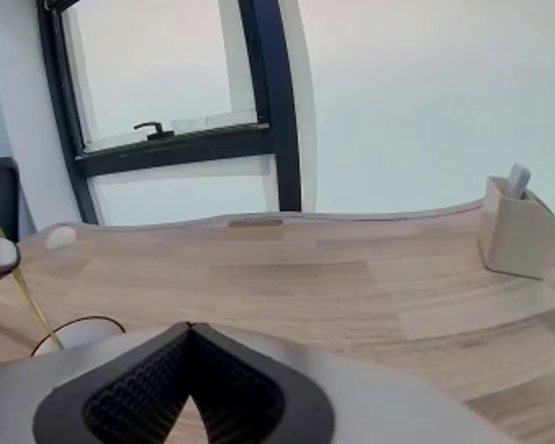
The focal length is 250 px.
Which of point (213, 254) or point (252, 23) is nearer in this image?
point (213, 254)

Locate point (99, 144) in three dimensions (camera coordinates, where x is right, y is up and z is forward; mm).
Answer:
(-720, 317, 807)

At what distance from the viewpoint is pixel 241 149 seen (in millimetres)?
780

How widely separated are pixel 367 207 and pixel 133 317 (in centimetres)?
84.0

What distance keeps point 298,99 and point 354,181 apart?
0.34 metres

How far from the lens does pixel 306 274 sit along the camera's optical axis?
363 millimetres

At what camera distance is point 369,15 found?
66.1 cm

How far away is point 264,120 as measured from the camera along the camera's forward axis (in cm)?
74.1

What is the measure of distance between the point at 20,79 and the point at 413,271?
122.4 centimetres

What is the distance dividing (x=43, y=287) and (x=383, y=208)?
3.321ft

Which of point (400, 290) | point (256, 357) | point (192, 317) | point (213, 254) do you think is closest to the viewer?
point (256, 357)

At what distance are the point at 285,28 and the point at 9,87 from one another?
97.0 centimetres

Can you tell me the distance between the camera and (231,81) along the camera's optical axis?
2.437 feet

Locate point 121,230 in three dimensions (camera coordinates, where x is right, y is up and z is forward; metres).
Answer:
(-0.375, -0.027, 0.525)

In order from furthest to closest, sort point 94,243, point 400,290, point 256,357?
point 94,243, point 400,290, point 256,357

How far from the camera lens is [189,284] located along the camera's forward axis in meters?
0.34

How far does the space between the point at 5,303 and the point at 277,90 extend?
0.82 m

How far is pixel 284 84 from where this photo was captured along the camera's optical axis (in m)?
0.67

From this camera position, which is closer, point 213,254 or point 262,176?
point 213,254

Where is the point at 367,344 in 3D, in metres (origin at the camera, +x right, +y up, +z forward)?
(0.095, -0.123, 0.249)

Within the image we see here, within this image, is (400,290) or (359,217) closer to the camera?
(400,290)

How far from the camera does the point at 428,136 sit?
81.4cm

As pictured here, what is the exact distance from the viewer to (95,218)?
0.90 meters
